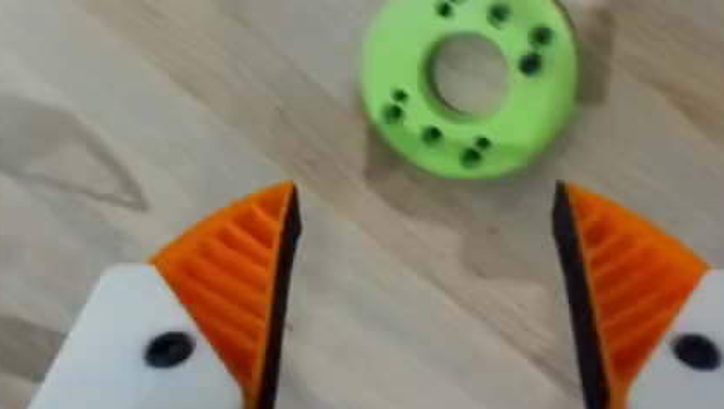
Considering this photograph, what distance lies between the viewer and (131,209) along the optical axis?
1.146ft

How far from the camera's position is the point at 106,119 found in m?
0.34

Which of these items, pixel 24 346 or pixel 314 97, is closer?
pixel 314 97

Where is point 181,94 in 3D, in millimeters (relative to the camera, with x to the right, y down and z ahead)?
(-87, -54, 317)

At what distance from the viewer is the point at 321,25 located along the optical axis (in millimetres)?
284

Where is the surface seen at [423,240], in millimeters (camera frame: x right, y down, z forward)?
(30, 18, 306)

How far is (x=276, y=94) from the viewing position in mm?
302

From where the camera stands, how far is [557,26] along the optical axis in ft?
0.77

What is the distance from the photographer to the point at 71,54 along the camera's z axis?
0.33m

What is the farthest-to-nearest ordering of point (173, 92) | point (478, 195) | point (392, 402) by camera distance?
point (392, 402), point (173, 92), point (478, 195)

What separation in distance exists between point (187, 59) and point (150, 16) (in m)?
0.03

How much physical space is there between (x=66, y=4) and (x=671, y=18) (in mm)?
278

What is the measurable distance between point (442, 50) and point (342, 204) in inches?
3.57

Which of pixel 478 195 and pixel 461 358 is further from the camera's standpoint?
pixel 461 358

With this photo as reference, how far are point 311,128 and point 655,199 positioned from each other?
0.16 m

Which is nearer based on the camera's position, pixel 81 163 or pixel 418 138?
pixel 418 138

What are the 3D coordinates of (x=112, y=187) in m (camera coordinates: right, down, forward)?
(-0.131, -0.009, 0.348)

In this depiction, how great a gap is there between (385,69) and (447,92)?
31mm

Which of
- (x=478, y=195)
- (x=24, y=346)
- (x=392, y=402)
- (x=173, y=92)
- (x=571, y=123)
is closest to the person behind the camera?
(x=571, y=123)

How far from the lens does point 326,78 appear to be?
292mm

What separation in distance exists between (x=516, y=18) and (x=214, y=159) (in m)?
0.17

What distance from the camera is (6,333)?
16.09 inches

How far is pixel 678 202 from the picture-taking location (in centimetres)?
26.5
